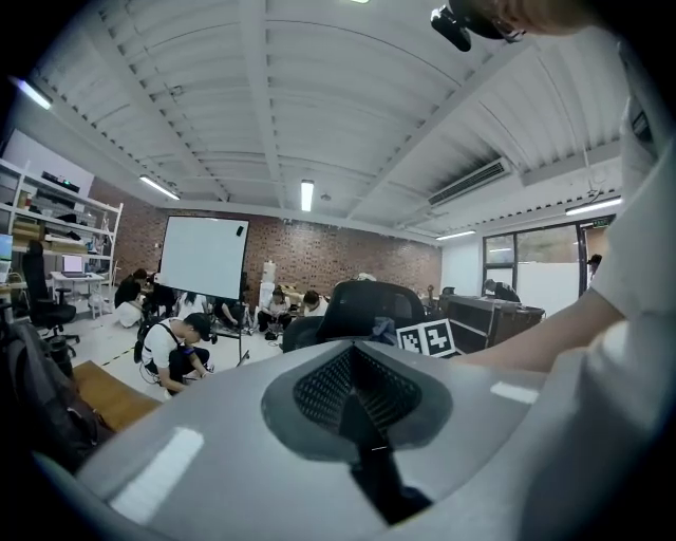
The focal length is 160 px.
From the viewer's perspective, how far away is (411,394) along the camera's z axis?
0.197 ft

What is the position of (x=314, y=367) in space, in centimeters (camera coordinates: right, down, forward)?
(-1.4, 5.3, 7.5)

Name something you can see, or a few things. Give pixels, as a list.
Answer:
- chair (363, 304)

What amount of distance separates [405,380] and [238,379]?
0.081m

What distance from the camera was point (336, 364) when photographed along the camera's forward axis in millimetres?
89

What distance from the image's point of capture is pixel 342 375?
0.093 m

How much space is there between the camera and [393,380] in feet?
0.235

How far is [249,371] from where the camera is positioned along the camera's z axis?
6.7 centimetres

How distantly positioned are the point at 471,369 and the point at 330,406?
8.3 cm

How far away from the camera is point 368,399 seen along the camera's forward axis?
0.288 ft

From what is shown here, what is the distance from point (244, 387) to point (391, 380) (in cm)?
7.3

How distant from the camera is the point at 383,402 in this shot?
75mm

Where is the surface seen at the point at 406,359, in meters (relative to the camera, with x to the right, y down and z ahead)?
(0.038, 0.054, 0.080)

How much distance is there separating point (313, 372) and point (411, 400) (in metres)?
0.050

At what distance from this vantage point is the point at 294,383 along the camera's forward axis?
6.2 cm
